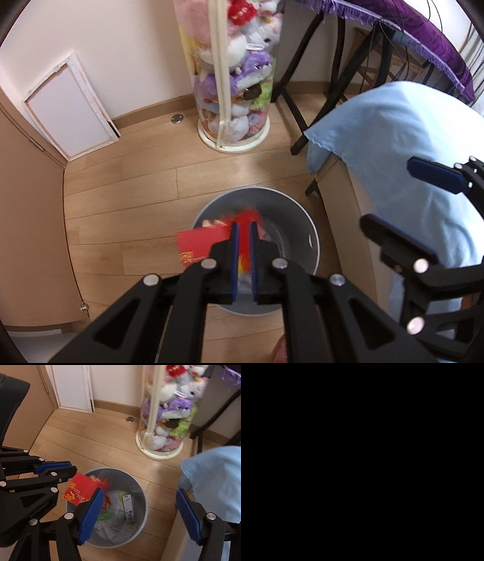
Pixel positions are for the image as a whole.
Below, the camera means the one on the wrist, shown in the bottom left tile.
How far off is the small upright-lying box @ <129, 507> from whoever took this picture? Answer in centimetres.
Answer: 53.4
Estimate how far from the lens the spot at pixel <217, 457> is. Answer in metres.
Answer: 0.200
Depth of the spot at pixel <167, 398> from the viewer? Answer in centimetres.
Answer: 39.4
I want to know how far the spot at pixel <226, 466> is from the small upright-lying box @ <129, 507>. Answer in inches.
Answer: 17.0
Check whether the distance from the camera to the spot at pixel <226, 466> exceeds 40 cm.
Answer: No.
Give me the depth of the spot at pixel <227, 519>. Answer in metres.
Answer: 0.120
